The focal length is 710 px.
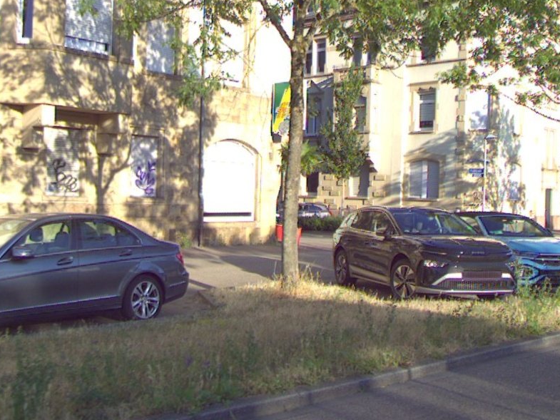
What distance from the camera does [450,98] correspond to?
38199mm

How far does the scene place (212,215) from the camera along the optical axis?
22.4 metres

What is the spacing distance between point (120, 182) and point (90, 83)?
10.1ft

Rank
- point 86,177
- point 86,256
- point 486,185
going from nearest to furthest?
point 86,256, point 86,177, point 486,185

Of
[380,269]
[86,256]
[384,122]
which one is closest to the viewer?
[86,256]

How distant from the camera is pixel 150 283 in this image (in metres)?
9.29

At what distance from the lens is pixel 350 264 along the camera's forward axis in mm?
14434

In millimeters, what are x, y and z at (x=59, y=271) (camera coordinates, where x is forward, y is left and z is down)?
(8170, 2620, 704)

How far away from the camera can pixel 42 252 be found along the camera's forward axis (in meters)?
8.09

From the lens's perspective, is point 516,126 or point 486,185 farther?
point 516,126

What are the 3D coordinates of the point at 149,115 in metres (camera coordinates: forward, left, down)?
(19.96, 3.75, -2.62)

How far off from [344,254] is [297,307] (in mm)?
5579

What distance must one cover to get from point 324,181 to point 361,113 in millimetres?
4691

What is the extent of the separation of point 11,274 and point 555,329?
6.22m

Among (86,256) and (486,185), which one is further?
(486,185)

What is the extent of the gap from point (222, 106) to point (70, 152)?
5.71m

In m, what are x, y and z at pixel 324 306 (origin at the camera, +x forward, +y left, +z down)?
(9.56, -0.58, 1.23)

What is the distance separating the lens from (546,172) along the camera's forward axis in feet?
138

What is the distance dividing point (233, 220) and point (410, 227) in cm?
887

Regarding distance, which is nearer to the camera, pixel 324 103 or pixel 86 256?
pixel 86 256

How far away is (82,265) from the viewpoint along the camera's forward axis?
27.7 feet

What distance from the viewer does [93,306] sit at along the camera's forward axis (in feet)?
28.2

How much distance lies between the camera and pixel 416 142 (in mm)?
39459
